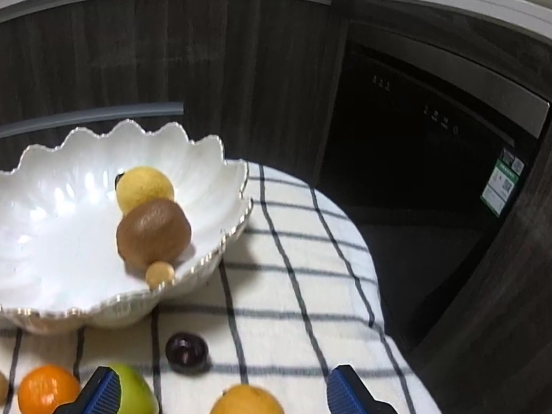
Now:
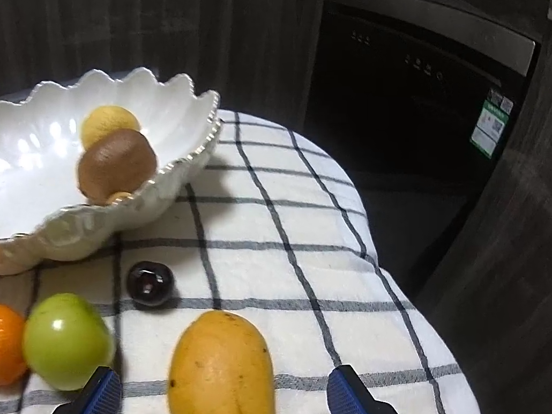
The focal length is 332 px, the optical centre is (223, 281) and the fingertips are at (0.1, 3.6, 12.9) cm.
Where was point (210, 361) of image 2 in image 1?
out of view
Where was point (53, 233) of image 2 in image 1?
[107, 314]
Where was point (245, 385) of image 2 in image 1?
out of view
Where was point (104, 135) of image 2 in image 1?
[141, 201]
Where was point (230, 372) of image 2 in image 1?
out of view
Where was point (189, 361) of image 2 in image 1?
out of view
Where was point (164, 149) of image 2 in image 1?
[195, 212]
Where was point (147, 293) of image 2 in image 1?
[184, 362]
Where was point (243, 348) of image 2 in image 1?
out of view
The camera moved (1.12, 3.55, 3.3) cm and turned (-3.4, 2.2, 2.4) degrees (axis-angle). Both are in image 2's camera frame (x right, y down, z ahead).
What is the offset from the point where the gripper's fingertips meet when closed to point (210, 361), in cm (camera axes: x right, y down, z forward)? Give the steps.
Match in image 1: out of view, so can't triangulate
Estimated depth ≈ 14.0 cm
Right of the camera = (x - centre x) × depth / focal length = (210 - 223) × 14.0 / 332 = -0.5 cm
Down from the camera = (y - centre y) × depth / focal length = (361 - 281) × 14.0 / 332 = 3.4 cm
From the fingertips = (right, down, depth) - fingertips = (-0.5, 3.4, 14.0) - (0.1, 3.6, 12.9) = (-0.6, -0.2, 1.1) cm
Is that point where the fingertips would close? maybe
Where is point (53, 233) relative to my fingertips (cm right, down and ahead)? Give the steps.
Match in image 1: (107, 314)
Lens distortion: too large to triangulate
Estimated depth ≈ 15.2 cm
Right of the camera ≈ -8.6 cm
Down from the camera ≈ -2.5 cm
From the fingertips = (right, down, depth) - fingertips = (-8.6, -2.5, 15.2) - (0.1, 3.6, 12.9) = (-8.7, -6.1, 2.3) cm
Is that point where the fingertips would close? no
